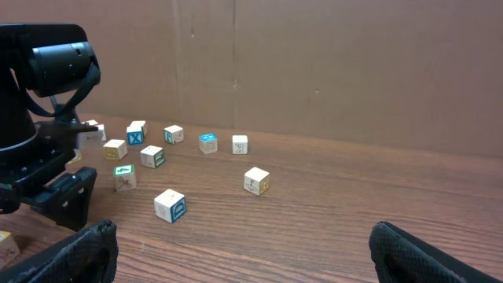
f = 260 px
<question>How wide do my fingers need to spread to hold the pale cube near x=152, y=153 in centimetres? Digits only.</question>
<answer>4.2</answer>
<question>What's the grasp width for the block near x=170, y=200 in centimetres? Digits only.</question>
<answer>4.6</answer>
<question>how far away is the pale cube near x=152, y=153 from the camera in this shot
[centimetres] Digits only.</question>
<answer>46.5</answer>
